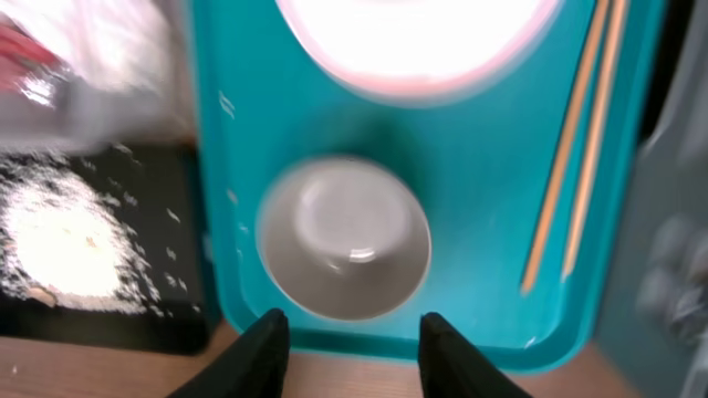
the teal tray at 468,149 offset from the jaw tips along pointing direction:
17.7 centimetres.
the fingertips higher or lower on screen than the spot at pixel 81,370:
Higher.
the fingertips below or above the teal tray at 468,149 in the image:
Below.
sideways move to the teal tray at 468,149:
Right by 8.1 centimetres.
